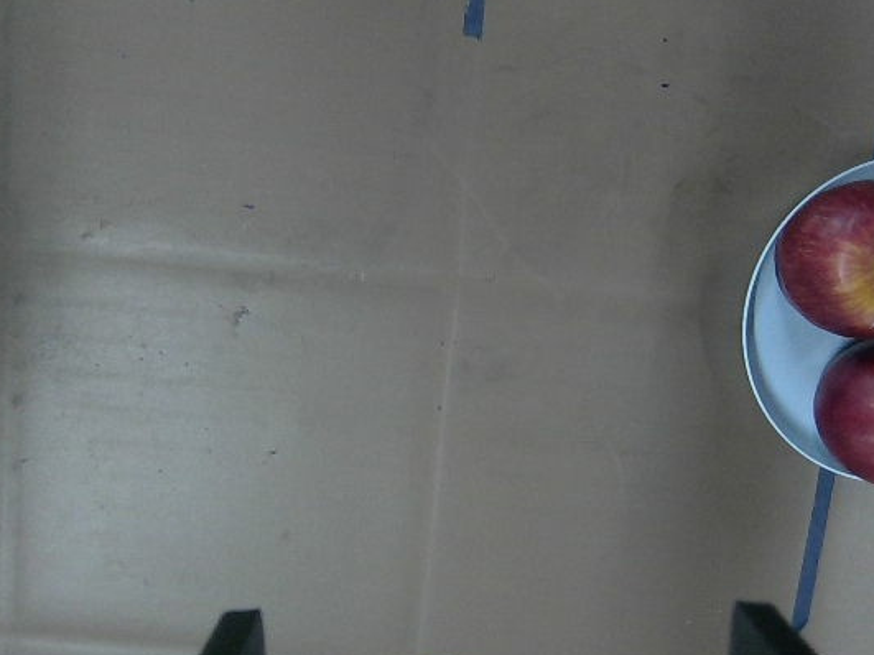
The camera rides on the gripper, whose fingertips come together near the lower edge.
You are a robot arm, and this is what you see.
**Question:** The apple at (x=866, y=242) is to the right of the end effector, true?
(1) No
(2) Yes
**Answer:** 2

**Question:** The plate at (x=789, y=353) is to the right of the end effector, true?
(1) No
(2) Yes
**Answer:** 2

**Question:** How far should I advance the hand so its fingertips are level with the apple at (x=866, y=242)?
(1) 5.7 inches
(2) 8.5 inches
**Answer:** 2

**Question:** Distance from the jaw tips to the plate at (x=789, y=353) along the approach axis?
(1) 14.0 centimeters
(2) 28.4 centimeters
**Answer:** 2

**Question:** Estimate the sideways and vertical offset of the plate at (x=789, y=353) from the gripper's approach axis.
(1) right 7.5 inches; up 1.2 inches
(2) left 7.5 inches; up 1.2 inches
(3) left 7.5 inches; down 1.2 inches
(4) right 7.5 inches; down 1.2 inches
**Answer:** 1

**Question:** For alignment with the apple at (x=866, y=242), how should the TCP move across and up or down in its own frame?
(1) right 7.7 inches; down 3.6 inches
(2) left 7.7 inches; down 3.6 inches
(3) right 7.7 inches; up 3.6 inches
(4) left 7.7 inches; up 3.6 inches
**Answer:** 3

